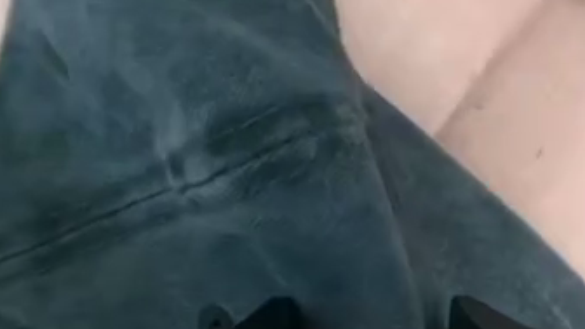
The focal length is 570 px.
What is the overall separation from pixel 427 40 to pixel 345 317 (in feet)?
0.217

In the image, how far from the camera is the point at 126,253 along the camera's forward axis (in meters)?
0.118

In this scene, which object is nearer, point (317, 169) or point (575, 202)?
point (317, 169)

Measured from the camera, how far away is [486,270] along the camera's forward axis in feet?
0.407

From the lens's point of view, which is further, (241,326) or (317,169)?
(317,169)

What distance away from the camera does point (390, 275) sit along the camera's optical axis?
0.108m

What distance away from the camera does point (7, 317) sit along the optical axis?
0.118 meters

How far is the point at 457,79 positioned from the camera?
133 millimetres

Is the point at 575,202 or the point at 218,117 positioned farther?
the point at 575,202

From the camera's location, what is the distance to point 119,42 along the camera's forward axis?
117mm

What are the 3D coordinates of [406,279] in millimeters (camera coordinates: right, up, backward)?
(23, -23, -109)

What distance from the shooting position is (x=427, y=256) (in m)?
0.122

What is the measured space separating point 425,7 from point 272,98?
0.046 meters

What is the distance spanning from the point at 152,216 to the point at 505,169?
0.083 meters

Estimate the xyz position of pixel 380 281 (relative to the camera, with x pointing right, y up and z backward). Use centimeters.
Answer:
(1.7, -2.3, -10.8)

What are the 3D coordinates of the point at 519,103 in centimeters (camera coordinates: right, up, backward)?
(5.4, 1.4, -13.4)

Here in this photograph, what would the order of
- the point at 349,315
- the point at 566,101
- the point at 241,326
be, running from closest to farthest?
the point at 241,326, the point at 349,315, the point at 566,101

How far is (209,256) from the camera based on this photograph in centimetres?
11.6

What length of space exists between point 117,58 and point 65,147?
22 mm

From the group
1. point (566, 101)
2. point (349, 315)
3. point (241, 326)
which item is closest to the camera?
point (241, 326)

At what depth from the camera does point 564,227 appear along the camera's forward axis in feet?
0.446

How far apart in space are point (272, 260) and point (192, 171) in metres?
0.024
